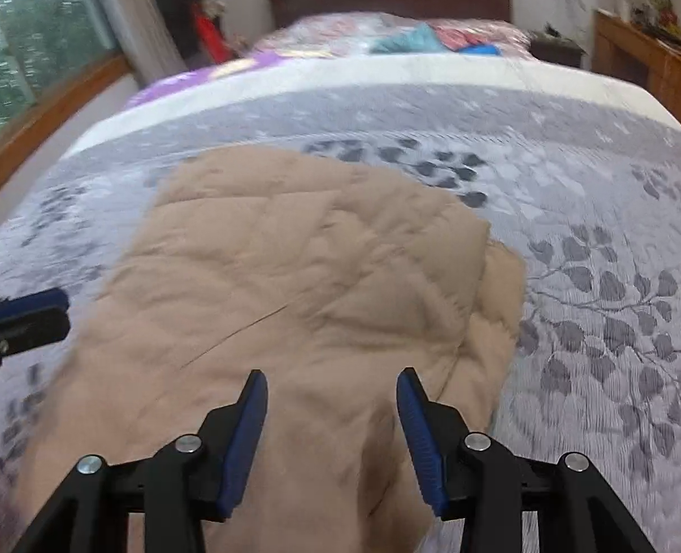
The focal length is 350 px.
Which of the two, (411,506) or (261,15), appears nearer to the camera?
(411,506)

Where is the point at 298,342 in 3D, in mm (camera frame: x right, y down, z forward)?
(-18, 28, 143)

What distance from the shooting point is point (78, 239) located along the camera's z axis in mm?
360

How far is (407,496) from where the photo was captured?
100 millimetres

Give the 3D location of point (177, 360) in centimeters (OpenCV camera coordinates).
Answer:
(-7.6, 3.8, 14.4)

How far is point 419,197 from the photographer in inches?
7.01

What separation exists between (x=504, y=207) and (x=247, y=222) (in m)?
0.20

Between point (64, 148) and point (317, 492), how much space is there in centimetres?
187.9

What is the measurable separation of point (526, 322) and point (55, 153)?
6.166 feet

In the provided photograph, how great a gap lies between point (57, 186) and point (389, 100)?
0.66m

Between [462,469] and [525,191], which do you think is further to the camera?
[525,191]

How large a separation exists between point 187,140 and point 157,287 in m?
0.38

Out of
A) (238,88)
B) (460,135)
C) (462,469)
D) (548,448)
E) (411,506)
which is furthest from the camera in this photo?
(238,88)

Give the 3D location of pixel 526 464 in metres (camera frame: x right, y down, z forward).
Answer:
(0.047, 0.046, 0.067)

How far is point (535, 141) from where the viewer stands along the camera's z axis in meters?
0.31

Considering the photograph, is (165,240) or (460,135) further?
(460,135)

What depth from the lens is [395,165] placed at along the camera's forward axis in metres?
0.31

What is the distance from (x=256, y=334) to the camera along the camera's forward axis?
14.8cm

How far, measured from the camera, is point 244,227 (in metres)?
0.19

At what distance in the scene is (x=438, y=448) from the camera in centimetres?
7.4

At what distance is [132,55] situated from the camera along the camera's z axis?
1.42 meters

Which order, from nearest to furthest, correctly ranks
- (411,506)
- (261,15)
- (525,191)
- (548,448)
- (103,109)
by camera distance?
(411,506)
(548,448)
(525,191)
(103,109)
(261,15)

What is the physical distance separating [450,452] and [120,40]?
7.524ft
